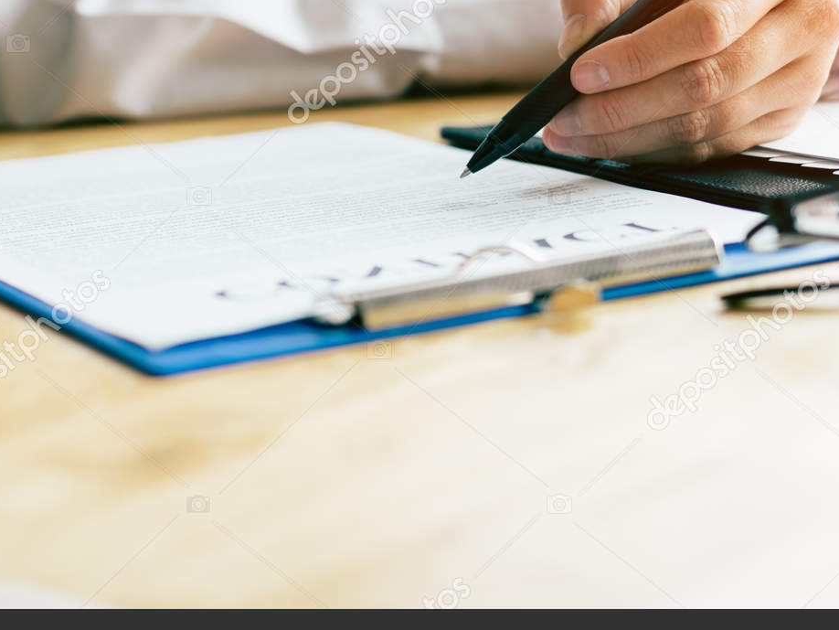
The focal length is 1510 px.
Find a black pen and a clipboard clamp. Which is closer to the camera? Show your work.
Black pen: at (638, 16), depth ≈ 52.3 cm
Clipboard clamp: at (520, 282), depth ≈ 40.6 cm
Comparison: 40.6 < 52.3
Closer to the camera: clipboard clamp
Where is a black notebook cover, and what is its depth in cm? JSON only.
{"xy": [685, 179], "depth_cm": 51.0}
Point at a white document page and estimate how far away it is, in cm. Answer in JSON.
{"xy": [265, 222], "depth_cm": 47.9}
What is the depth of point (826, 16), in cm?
55.9
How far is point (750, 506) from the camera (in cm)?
32.0
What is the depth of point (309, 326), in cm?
39.9
